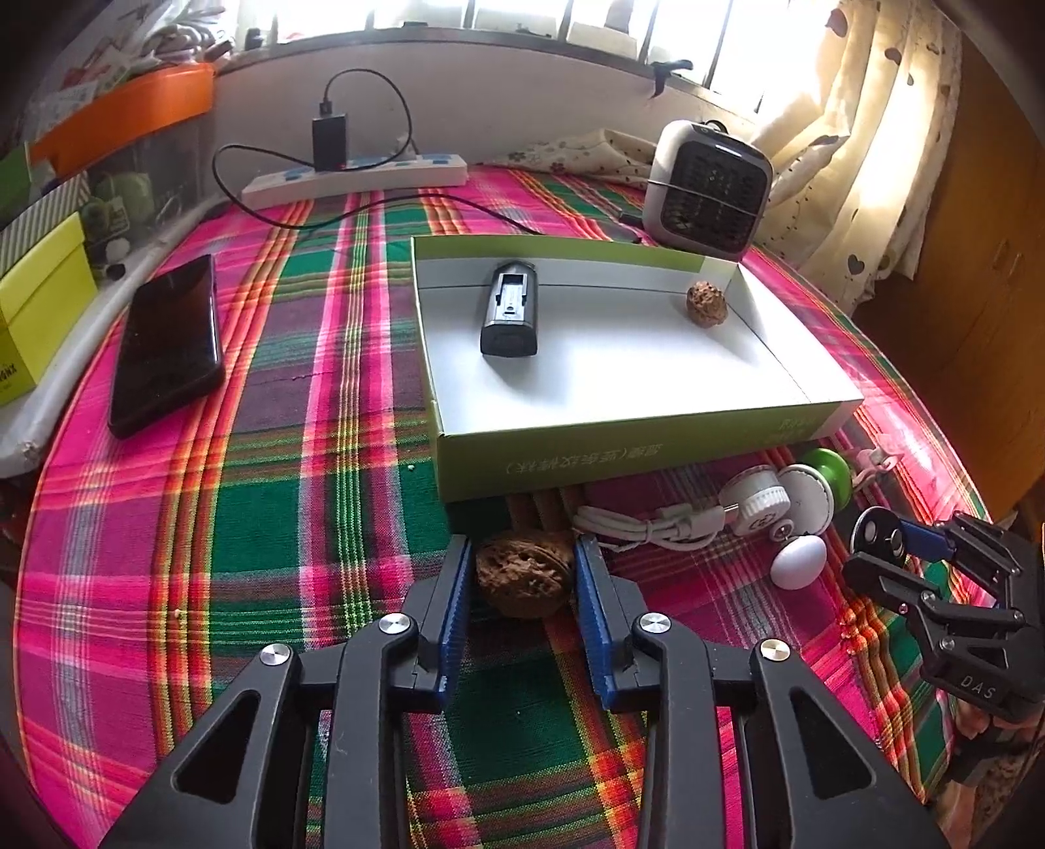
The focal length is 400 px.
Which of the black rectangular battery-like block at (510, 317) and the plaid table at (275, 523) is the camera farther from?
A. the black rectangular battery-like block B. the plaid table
A
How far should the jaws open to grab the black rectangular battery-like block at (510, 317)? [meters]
0.024 meters
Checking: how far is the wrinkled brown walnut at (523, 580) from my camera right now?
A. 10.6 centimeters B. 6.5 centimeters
A
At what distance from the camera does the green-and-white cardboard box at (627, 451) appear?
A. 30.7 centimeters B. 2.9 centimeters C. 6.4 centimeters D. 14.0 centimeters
D
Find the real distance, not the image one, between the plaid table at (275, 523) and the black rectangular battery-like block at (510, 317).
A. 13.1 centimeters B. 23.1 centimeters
A
